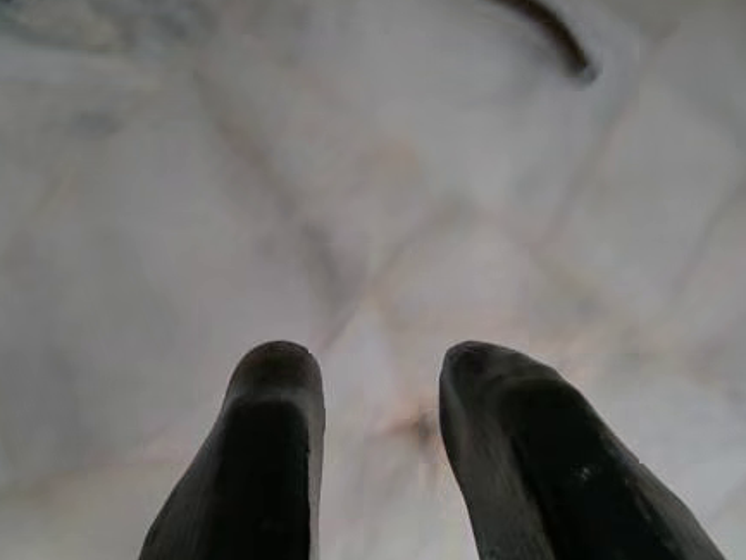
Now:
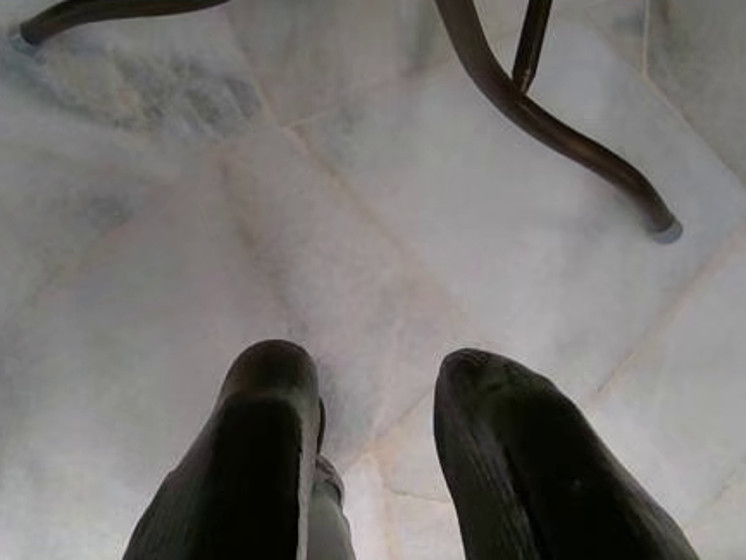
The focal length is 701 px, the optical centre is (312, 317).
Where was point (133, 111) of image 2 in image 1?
[107, 38]
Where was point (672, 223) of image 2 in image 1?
[589, 62]
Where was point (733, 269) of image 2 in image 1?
[648, 101]
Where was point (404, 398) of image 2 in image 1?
[390, 248]
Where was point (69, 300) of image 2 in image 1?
[74, 207]
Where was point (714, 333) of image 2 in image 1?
[644, 156]
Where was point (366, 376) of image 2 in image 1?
[353, 233]
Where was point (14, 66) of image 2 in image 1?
out of view
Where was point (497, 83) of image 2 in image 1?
out of view
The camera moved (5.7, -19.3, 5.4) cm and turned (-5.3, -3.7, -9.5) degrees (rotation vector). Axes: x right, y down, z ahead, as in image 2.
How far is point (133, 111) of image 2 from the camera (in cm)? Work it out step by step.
In image 1: (107, 38)
Lens distortion: small
With the camera's turn undone = (107, 38) rotated by (5.3, 3.7, 9.5) degrees = (203, -63)
Shift in y = -63 - 111 = -174 px
Pixels from centre = -63 - 317 = -380 px
Depth = (focal length * move down - pixels from centre * move ahead) / shift = (701 * (-19.3) - (-380) * 5.4) / (-174) = (-13529.3 - (-2052)) / (-174) = -11477.3 / (-174) = 66.0 cm
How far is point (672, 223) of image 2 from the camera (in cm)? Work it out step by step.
In image 1: (589, 62)
Lens distortion: small
With the camera's turn undone = (589, 62) rotated by (5.3, 3.7, 9.5) degrees = (701, 34)
Shift in y = 34 - 223 = -189 px
Pixels from centre = 34 - 317 = -283 px
Depth = (focal length * move down - pixels from centre * move ahead) / shift = (701 * (-19.3) - (-283) * 5.4) / (-189) = (-13529.3 - (-1528.2)) / (-189) = -12001.1 / (-189) = 63.5 cm
